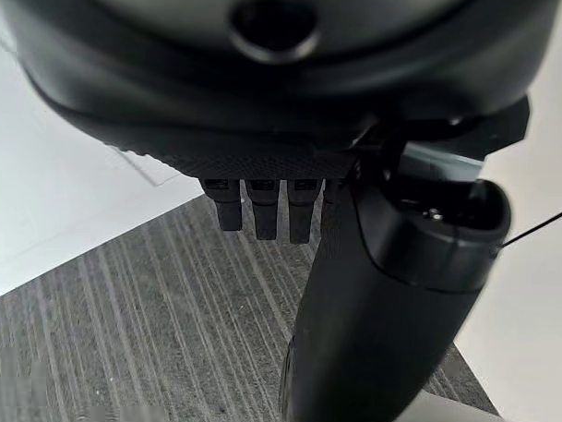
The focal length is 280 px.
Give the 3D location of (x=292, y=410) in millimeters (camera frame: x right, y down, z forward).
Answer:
(4, 66, 89)

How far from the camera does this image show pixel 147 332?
20.83 inches

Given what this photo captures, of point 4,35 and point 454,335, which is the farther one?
point 4,35

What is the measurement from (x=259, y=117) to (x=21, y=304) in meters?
0.741

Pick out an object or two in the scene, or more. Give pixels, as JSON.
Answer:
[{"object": "grey floor", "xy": [125, 316]}]

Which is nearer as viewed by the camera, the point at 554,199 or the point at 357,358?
the point at 357,358

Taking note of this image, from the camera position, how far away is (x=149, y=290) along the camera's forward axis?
0.556 metres

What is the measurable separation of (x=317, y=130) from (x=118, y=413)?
2.091ft

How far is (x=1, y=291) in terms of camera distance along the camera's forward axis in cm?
58.6

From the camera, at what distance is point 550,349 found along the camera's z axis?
10.44 inches

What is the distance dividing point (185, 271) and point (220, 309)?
0.103 metres

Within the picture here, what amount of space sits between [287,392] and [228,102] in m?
0.092

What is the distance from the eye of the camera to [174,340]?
0.521 meters

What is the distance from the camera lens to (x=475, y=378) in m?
0.443

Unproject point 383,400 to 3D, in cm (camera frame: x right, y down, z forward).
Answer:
(2.7, 4.9, 6.9)

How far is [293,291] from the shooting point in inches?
20.59

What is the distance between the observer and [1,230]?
478mm

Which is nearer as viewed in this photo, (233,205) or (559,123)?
(233,205)
